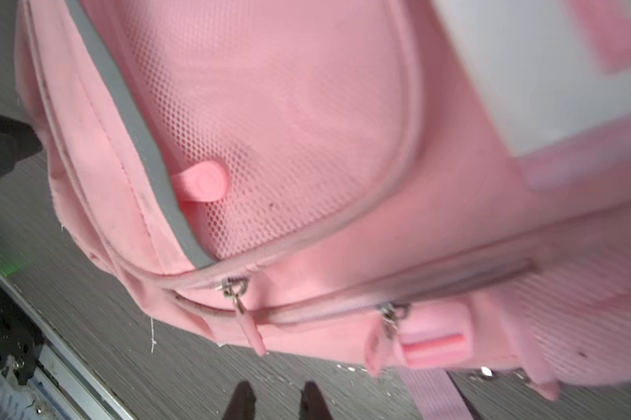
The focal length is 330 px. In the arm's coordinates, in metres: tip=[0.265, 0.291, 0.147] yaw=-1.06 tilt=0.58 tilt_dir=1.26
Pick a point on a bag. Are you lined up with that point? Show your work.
Bag: pixel (287, 177)
Going straight down, the gripper lands at: (322, 332)
Offset right in the picture ≈ -0.004 m
Offset up in the picture ≈ 0.058 m
Picture right, in the arm's axes = (cos(yaw), sin(yaw)) = (cos(-1.06), sin(-1.06)) = (0.489, -0.872)
Picture up, in the arm's axes = (-sin(yaw), cos(yaw)) = (0.872, 0.489)
Move = offset right * picture right + offset up * picture up = -0.004 * (0.489, -0.872) + 0.058 * (0.872, 0.489) = (0.049, 0.032) m
Target = tip + move = (0.265, 0.291) + (0.049, 0.032) = (0.314, 0.323) m
Distance to move = sqrt(0.049^2 + 0.032^2) = 0.059 m
Lined up (within 0.02 m)? 0.059 >= 0.02, so no
